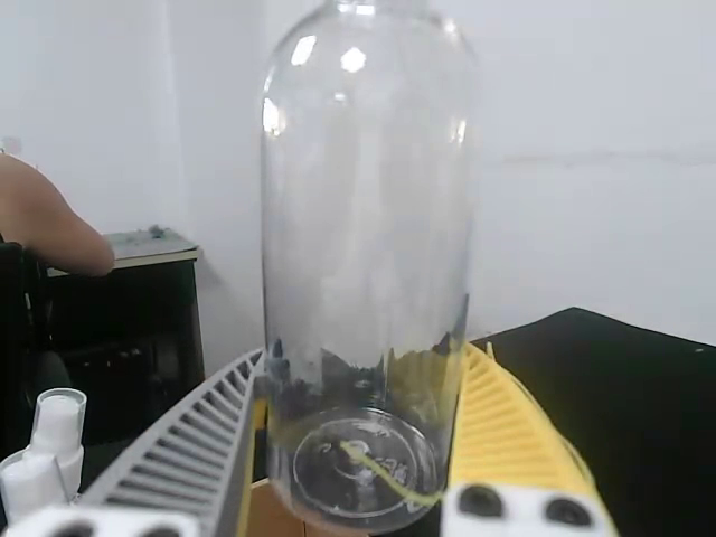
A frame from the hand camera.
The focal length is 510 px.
Input: Estimate the distance that separates the surface at 612,229 and the surface at 655,135. Reply in plain English.
Output: Straight line: 5.1 inches.
Input: What's the camera-distance offset of the surface at 506,231 beyond the surface at 666,238? Reply in plain English.
Output: 5.7 inches, approximately.
Input: How far back from the lens is the surface at 147,148? Reply in plain English.
Output: It's 59.0 inches away.
Input: What is the depth value of the surface at 612,229? Reply in plain English.
Output: 27.3 inches from the camera.
